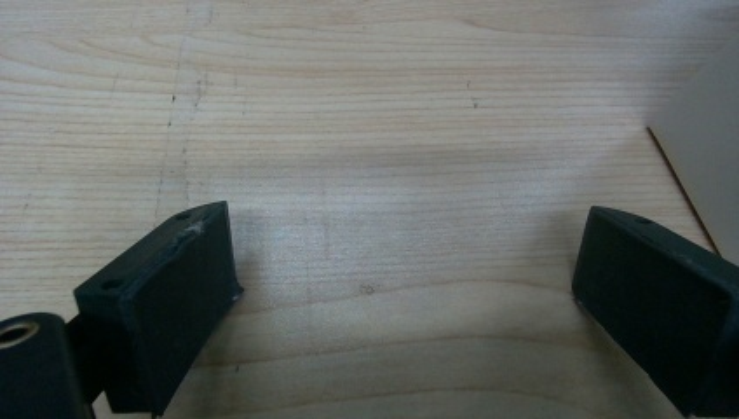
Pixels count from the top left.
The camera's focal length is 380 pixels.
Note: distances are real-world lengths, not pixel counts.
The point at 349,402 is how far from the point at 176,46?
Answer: 14.1 cm.
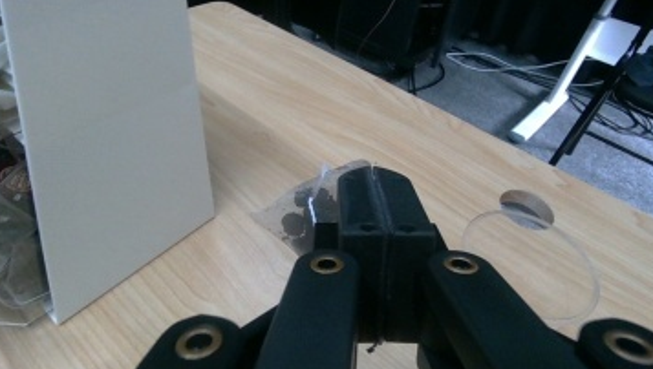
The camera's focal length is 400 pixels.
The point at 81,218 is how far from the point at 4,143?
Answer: 5.4 cm.
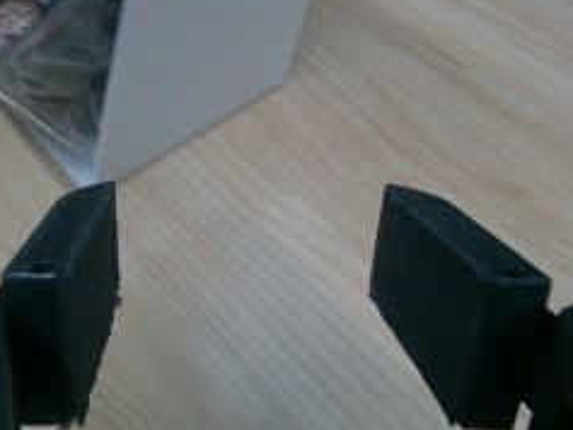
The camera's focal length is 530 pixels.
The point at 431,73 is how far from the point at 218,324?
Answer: 20.3 cm.
